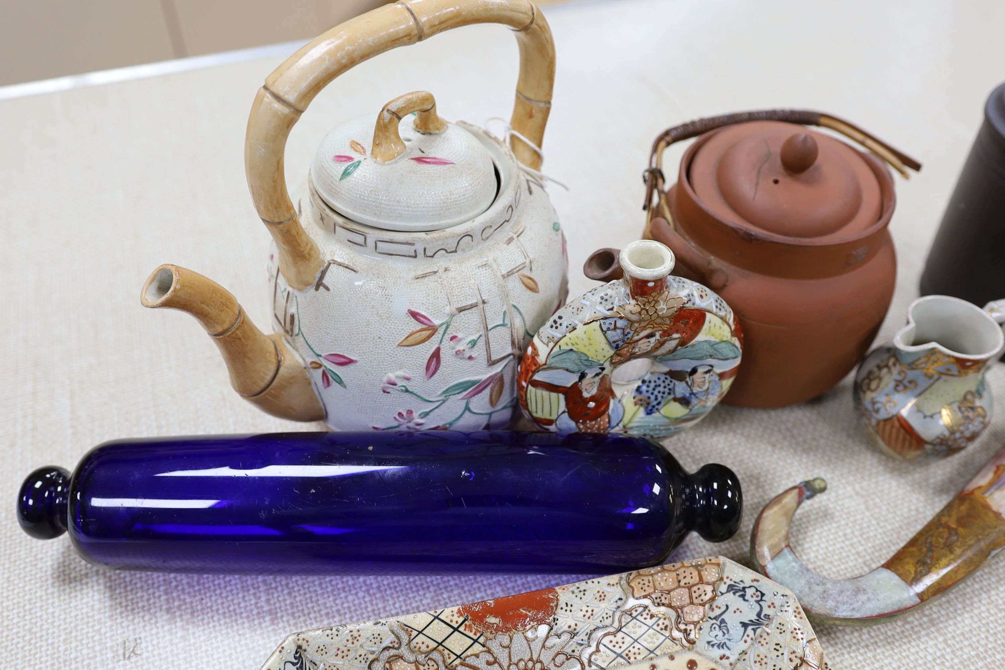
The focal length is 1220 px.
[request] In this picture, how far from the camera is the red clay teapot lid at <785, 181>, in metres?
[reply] 0.651 m.
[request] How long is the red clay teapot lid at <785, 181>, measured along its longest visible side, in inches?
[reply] 4.1 in.
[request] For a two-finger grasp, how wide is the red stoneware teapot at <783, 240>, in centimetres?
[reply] 15.5 cm.
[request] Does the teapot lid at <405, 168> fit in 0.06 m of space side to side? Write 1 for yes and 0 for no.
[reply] 0
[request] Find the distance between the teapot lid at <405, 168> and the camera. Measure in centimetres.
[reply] 58.9 cm.
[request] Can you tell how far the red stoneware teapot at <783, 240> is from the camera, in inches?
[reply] 25.0 in.
